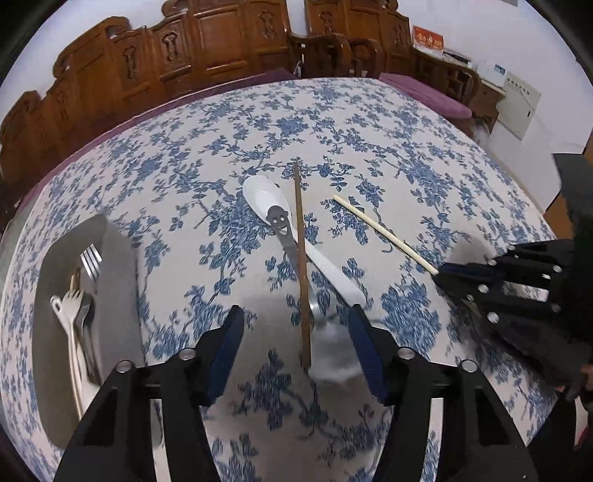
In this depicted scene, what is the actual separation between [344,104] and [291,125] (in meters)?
0.149

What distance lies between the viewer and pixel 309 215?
0.695ft

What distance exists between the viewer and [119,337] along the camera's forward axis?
11.9 cm

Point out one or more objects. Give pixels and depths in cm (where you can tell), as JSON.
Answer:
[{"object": "white fork", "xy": [72, 307]}, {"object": "metal fork", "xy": [90, 259]}, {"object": "white spoon", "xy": [262, 192], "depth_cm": 20.8}, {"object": "brown chopstick", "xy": [302, 267], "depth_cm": 17.9}, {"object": "grey tray", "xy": [118, 281], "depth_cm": 14.5}]

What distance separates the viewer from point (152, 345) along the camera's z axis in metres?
0.146

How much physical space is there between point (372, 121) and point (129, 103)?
1.159 meters

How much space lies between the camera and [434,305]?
0.160m

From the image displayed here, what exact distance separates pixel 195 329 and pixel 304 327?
0.274 feet

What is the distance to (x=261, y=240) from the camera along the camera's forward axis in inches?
7.80

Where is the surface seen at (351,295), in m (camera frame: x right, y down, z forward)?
(0.040, 0.031, 0.161)

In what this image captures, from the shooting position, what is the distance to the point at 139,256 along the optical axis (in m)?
0.193

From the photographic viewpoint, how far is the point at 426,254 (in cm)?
18.6

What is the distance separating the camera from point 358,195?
0.226m

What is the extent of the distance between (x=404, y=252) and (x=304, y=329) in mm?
112

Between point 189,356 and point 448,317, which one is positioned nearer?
point 189,356

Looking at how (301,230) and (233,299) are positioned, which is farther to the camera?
(301,230)

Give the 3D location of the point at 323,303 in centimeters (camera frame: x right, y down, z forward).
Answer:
(2.0, 3.8, 16.6)

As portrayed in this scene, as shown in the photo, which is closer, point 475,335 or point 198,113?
point 475,335
